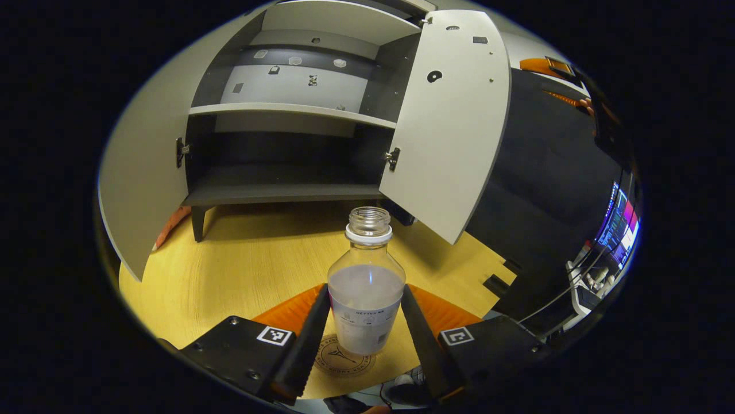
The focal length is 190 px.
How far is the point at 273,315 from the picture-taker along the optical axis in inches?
3.34

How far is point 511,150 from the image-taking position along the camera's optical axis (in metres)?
0.654

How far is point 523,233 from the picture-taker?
2.055 feet

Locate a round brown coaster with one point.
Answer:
(343, 359)

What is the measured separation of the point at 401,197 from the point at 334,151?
0.327 metres

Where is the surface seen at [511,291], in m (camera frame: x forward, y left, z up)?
(0.756, -0.891, -0.564)

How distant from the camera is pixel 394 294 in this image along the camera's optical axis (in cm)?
11.1

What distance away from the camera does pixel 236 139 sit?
397 mm

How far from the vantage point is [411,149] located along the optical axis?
33.2 centimetres

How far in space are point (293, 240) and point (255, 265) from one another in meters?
0.107

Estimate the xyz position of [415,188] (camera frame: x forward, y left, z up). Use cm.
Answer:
(32.8, -9.0, 4.6)

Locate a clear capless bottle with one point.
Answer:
[366,287]

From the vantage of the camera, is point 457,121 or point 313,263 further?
point 313,263

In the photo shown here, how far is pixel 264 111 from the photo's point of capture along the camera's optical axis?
239 millimetres

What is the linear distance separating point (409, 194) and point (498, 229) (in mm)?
732

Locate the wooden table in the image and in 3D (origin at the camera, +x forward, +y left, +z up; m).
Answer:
(241, 271), at (0.250, 0.219, -0.120)

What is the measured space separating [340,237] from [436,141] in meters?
0.300

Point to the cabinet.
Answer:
[287, 149]

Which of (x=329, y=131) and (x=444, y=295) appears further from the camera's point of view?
(x=329, y=131)

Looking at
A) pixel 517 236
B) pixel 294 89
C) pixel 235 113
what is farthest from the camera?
pixel 517 236

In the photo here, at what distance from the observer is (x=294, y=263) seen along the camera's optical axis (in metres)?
0.307
